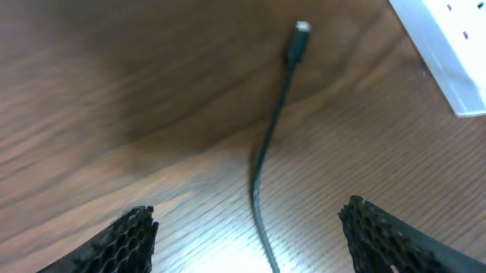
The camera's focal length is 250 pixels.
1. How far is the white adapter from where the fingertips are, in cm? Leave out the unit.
19.9
